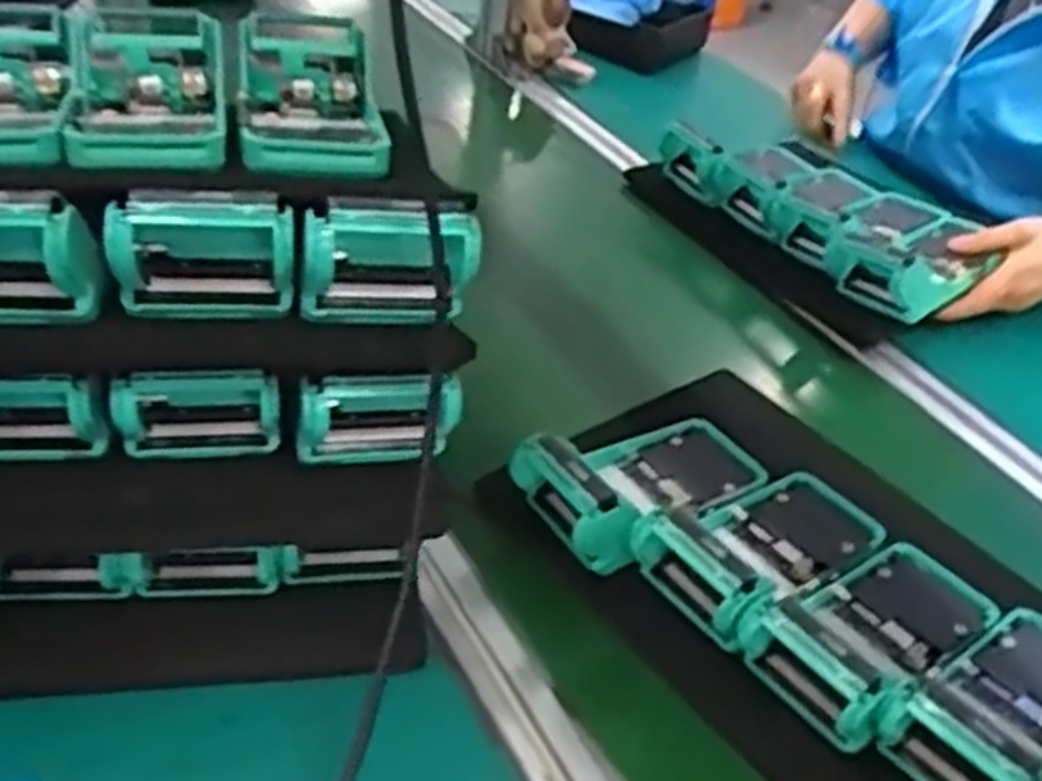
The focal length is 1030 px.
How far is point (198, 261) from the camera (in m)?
0.442
